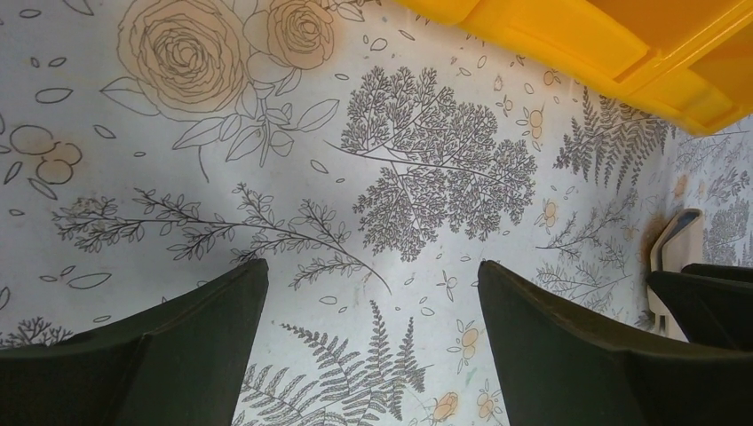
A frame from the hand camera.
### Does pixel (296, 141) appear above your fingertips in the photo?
Yes

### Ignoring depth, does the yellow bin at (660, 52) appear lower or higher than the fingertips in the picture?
Higher

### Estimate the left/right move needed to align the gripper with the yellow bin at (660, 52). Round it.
Right by 14 cm

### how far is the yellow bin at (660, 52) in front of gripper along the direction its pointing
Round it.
About 9 cm

